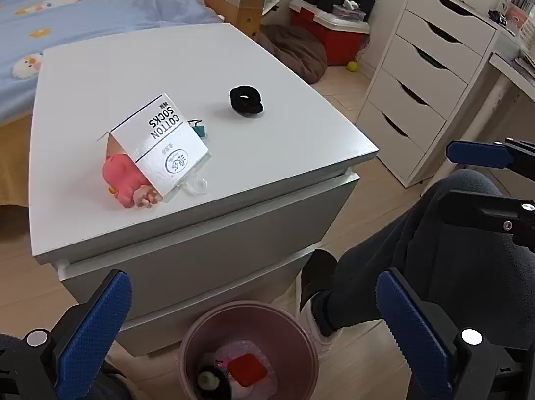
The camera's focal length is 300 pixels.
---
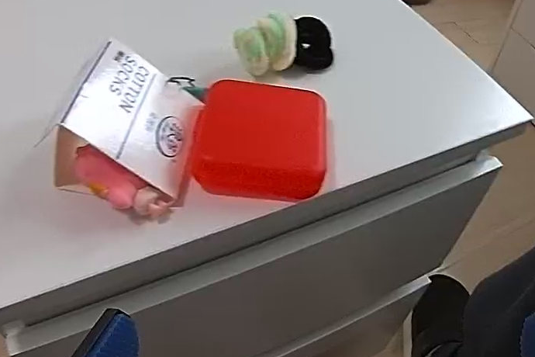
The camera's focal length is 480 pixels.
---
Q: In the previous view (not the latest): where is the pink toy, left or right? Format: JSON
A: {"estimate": "left"}
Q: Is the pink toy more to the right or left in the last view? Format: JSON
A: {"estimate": "left"}
